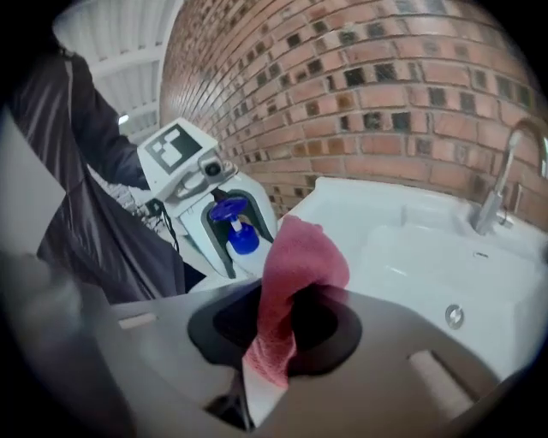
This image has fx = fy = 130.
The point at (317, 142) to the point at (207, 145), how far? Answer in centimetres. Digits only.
37.3

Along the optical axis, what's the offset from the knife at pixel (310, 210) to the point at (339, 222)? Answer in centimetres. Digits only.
not found

